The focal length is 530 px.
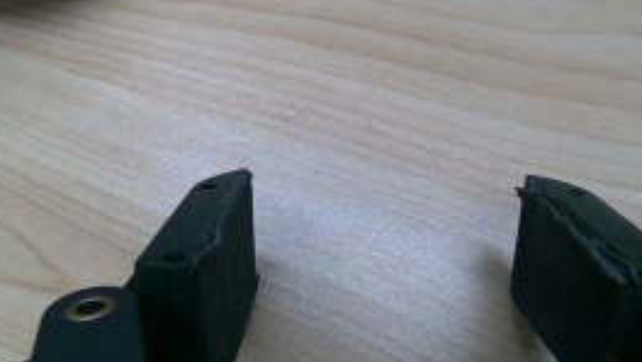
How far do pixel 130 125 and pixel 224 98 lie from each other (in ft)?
0.076

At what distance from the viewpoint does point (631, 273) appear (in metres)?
0.064

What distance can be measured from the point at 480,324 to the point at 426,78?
0.063 meters

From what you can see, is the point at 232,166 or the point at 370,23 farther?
the point at 370,23

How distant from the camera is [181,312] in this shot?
0.065 metres

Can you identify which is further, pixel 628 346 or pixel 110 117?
pixel 110 117

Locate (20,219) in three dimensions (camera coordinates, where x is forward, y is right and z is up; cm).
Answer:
(11.5, -6.4, -0.8)

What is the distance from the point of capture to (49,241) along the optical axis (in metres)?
0.112

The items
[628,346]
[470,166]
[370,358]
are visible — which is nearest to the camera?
[628,346]

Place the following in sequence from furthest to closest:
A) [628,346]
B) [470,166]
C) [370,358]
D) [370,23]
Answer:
1. [370,23]
2. [470,166]
3. [370,358]
4. [628,346]

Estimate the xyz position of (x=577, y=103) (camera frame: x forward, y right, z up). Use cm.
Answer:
(12.8, 6.3, 1.9)

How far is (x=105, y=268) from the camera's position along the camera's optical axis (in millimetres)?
109

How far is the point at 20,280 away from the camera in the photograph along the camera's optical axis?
108 mm

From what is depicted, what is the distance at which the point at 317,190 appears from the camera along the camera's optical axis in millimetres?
117

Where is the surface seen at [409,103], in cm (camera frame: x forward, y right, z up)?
(12.9, 2.2, 1.9)

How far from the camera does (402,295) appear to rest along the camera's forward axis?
0.104m

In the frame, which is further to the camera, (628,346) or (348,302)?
(348,302)

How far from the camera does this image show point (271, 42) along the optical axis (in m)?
0.140

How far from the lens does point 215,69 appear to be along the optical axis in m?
0.136

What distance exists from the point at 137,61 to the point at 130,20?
0.016 m

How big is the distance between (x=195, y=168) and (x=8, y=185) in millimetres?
41

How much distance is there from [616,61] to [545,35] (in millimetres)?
19

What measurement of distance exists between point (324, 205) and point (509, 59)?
2.52 inches
